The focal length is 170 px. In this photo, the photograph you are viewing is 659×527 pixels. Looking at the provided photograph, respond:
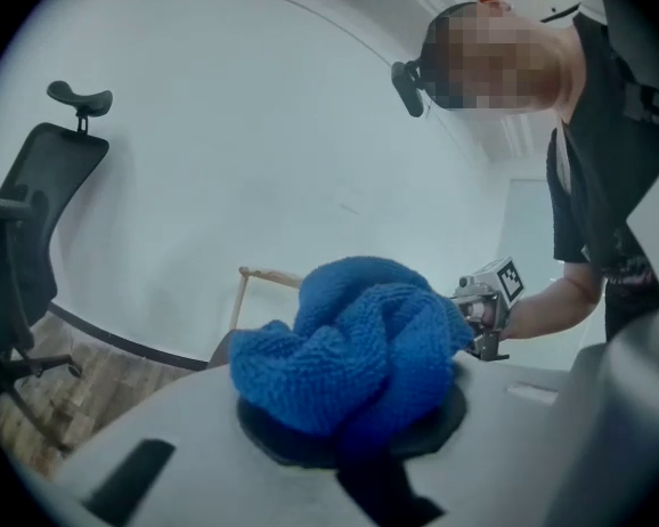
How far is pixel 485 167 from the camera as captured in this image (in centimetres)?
145.0

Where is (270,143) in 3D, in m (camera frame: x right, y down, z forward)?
(-0.266, -0.528, 0.649)

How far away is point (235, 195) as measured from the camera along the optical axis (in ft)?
2.145

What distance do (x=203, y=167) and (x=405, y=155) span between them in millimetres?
1125

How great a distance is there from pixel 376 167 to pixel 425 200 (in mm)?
495

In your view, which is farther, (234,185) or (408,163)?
(408,163)

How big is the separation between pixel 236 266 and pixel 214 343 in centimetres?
43.0

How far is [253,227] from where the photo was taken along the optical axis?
718mm

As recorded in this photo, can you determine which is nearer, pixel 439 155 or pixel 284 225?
pixel 284 225

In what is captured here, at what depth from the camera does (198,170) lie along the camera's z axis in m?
0.564

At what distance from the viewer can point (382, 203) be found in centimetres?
95.8

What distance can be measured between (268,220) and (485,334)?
0.801m

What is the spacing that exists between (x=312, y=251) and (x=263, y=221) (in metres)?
0.275

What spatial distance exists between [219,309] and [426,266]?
1.430 metres

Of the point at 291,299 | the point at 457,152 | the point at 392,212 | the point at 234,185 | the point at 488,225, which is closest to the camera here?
the point at 234,185

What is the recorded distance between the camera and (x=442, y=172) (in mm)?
1126

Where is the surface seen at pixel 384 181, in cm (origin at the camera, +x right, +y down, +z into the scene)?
(32.6, -48.7, 93.0)

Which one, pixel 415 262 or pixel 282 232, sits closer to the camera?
pixel 282 232

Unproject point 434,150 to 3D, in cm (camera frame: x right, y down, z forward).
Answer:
(80.6, -88.0, 103.9)

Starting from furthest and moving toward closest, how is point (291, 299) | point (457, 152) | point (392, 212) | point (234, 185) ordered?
point (457, 152), point (392, 212), point (291, 299), point (234, 185)

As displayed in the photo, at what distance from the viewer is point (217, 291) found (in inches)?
28.04

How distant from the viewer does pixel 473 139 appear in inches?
49.42

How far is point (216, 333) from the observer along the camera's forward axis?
29.33 inches
